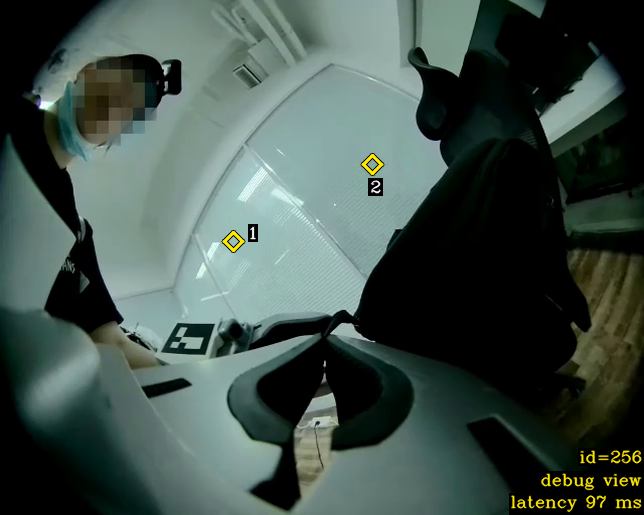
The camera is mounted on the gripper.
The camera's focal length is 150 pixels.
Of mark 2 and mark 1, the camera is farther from mark 1.
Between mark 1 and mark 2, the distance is 52.7 inches.
